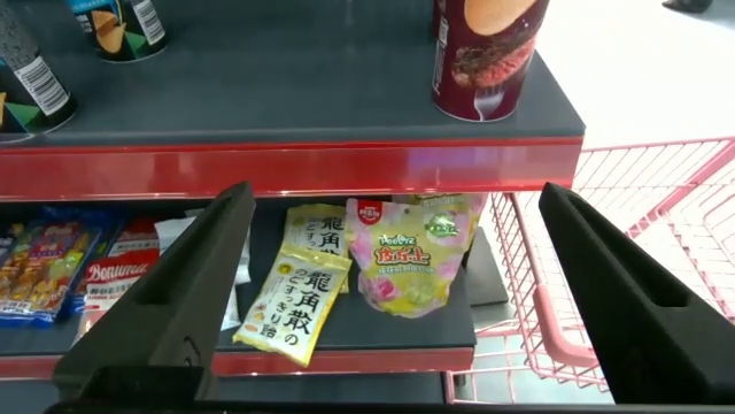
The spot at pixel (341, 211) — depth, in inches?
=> 29.4 inches
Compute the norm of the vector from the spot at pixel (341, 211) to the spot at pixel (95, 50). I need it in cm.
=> 47.1 centimeters
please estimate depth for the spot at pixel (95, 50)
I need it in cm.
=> 35.0 centimeters
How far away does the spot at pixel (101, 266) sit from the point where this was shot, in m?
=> 0.651 meters
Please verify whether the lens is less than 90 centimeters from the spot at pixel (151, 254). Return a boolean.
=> true
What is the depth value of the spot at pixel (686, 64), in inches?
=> 89.1 inches
